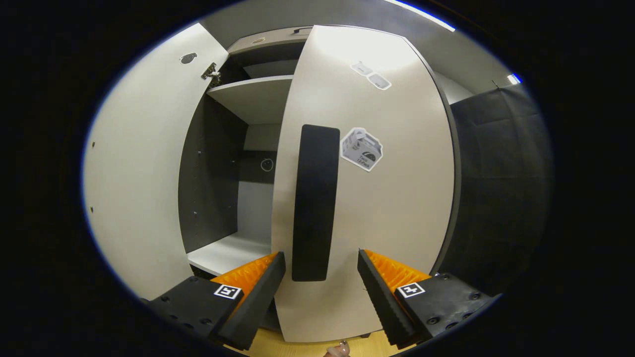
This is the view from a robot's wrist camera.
### Identify the one closer to the camera: point (277,254) or the cabinet at (257,98).
a: the cabinet at (257,98)
b: point (277,254)
b

### How far does the camera sit from point (303,110)?
a: 23 cm
b: 51 cm
c: 15 cm
d: 34 cm
c

### So how far away from us is point (424,140) in this picture?
a: 16 cm
b: 31 cm
a

### Report the depth value at point (368,142).
a: 8 cm
b: 4 cm
c: 16 cm
c

### does the camera sit more than 20 cm from point (191,123)
a: Yes
b: No
a

### Any idea how far point (303,110) is from point (202,96)?
a: 18 cm
b: 32 cm
b

